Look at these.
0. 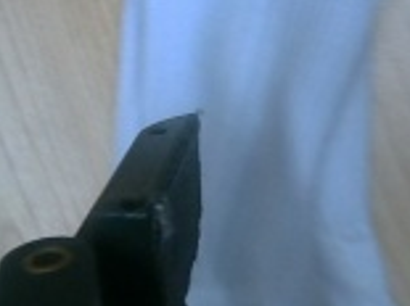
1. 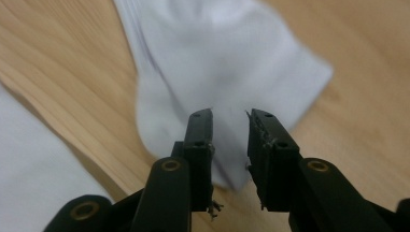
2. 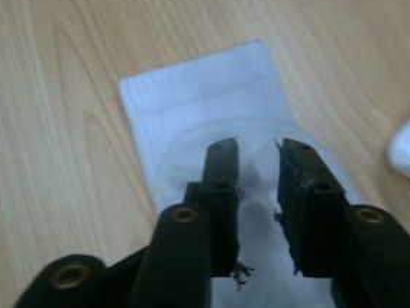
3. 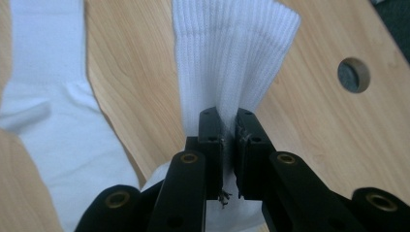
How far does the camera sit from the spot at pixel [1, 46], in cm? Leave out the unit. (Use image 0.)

16.9

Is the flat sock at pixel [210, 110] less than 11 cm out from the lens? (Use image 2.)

No.

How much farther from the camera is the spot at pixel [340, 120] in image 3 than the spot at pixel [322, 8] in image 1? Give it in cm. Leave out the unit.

10.3

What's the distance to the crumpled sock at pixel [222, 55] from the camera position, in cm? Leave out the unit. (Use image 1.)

14.4

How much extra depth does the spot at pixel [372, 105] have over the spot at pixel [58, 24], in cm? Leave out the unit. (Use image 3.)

5.4

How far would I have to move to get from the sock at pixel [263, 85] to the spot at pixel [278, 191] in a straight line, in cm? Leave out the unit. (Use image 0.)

3.0

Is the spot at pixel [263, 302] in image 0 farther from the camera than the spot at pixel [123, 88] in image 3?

No.

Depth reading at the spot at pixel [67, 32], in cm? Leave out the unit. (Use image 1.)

13.3

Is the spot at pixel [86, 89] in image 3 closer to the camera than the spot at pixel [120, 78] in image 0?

No.

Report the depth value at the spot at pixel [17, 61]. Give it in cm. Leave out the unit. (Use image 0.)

16.8

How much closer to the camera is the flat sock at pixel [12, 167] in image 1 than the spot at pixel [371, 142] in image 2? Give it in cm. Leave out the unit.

3.6

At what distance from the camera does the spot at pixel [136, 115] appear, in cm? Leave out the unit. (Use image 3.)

23.1

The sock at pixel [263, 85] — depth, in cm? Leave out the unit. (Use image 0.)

16.1

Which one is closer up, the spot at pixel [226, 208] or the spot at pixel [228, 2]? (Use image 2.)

spot at pixel [226, 208]

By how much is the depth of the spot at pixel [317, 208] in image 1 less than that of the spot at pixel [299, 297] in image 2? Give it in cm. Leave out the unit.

6.9

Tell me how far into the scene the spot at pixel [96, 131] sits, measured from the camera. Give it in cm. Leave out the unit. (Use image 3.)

21.9

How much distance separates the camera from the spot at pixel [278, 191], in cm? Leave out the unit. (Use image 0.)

15.8

